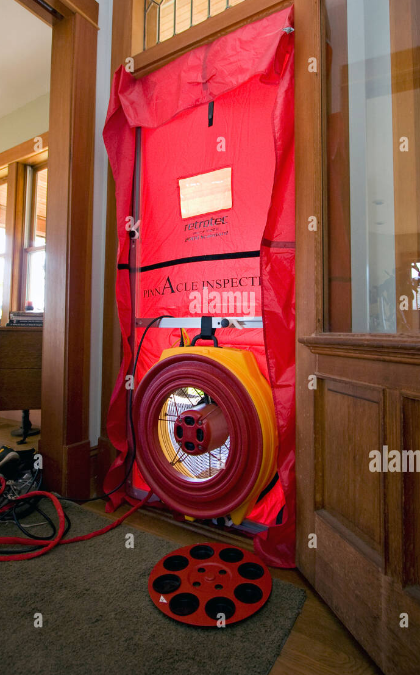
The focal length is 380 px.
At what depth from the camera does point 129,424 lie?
6.14ft

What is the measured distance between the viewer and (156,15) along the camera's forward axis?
200 cm

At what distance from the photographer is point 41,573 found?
129 centimetres

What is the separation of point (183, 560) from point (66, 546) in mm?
479

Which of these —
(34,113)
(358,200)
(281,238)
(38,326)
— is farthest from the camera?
(34,113)

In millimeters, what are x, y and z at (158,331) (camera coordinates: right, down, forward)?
(-242, -34, 1804)

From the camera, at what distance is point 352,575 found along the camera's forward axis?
101 cm

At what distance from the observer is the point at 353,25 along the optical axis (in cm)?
121

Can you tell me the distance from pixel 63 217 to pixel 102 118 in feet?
2.09

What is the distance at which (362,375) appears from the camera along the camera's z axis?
99 cm

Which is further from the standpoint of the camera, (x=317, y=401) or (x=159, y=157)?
(x=159, y=157)

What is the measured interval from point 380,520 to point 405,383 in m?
0.36

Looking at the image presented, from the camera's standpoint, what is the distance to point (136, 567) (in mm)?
1306

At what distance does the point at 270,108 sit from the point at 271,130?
85 mm

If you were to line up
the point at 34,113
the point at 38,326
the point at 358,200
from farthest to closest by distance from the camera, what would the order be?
1. the point at 34,113
2. the point at 38,326
3. the point at 358,200

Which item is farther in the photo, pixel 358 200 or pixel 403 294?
pixel 358 200

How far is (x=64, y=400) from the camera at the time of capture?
1.90 m

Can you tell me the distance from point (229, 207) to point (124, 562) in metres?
1.40

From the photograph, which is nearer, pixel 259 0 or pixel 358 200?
pixel 358 200

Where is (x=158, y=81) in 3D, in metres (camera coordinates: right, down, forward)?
(-0.25, -1.22, 1.79)

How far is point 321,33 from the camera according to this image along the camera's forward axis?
4.11 feet

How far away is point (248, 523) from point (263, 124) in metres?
1.58

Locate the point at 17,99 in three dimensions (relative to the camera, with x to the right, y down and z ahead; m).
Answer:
(-1.88, -2.33, 3.71)
